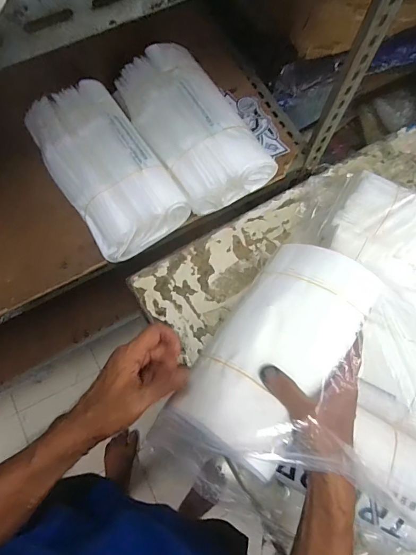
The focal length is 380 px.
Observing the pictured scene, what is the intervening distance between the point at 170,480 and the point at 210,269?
86.7 centimetres

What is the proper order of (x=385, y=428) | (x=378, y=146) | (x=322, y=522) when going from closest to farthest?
(x=322, y=522) < (x=385, y=428) < (x=378, y=146)

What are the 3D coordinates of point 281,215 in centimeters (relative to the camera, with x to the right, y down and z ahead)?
(12.8, -10.9, 67.2)

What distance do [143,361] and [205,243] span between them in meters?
0.298

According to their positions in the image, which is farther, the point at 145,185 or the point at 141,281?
the point at 141,281

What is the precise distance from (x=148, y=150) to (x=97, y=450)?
1018 millimetres

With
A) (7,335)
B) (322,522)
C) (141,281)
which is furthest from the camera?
(7,335)

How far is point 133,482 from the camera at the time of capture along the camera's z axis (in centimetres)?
120.8

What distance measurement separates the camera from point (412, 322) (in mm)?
515

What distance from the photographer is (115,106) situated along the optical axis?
1.898 ft

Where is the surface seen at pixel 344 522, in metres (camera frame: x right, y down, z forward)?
(0.121, 0.217, 0.341)

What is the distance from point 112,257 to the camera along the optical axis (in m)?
0.556

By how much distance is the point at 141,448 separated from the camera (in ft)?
4.078

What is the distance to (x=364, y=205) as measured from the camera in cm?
54.9

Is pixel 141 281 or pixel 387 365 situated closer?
pixel 387 365

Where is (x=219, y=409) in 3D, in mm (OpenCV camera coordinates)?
(12, 129, 376)

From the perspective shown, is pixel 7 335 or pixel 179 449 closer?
pixel 7 335

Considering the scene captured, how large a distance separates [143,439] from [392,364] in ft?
3.181

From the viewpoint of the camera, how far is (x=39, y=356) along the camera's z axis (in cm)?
96.9

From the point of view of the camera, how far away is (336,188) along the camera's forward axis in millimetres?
636

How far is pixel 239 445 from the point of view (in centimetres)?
35.7

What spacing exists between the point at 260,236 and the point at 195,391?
0.336m

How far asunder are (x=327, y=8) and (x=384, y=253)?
385mm
